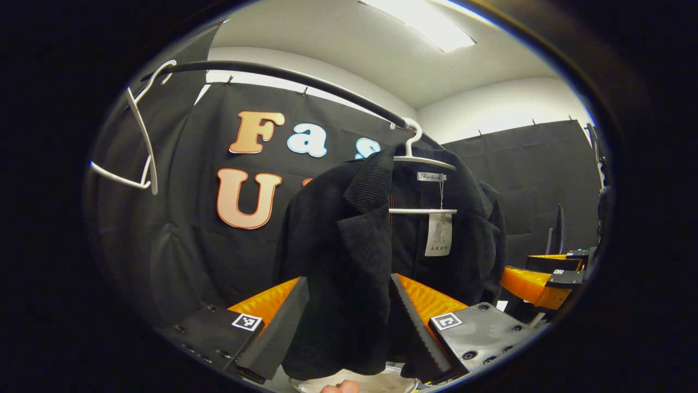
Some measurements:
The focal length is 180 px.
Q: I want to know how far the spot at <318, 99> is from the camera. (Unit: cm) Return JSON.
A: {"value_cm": 103.0}
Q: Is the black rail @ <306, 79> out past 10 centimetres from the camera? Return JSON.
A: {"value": true}
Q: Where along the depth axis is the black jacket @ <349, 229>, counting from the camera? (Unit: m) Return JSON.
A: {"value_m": 0.200}
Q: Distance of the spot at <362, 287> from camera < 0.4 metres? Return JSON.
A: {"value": true}
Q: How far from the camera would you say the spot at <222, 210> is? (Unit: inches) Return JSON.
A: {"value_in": 25.0}
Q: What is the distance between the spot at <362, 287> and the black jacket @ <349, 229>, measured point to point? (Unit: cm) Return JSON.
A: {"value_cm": 9.4}
